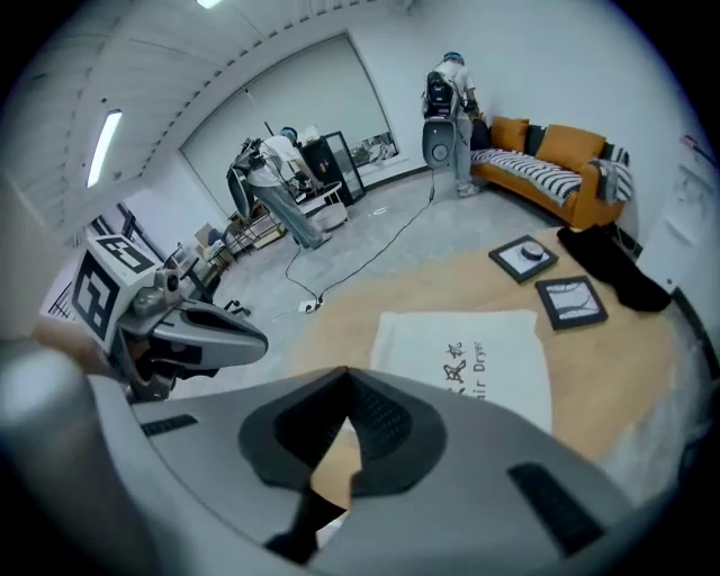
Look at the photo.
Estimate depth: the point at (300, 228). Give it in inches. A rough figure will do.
Roughly 66 in.
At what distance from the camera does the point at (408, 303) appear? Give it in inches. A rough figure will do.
15 in, roughly.
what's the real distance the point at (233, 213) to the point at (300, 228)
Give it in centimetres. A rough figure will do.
Just about 235 cm.
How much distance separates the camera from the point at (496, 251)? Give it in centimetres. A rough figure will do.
Estimated at 34 cm.
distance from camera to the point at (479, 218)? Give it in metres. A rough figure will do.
I'd estimate 1.11 m.
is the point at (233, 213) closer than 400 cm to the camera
yes
